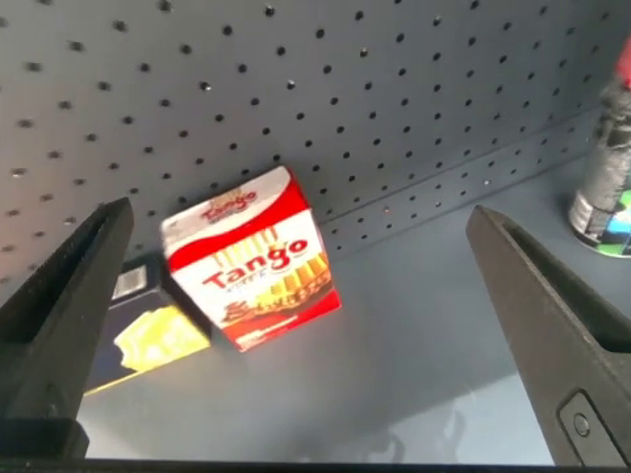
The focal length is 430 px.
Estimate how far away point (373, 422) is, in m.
0.317
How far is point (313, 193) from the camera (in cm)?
34.2
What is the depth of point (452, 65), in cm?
28.8
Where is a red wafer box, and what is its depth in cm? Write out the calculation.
Location: (246, 255)
Edges: (186, 293), (319, 232)
Span in pixels = √((319 − 186)² + (293 − 232)²) = 146 px
Real span ≈ 10.1 cm
Distance = focal length × real span / span in pixels = 430 × 10.1 / 146 = 29.7 cm
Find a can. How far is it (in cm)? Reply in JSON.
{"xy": [629, 205], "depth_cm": 29.8}
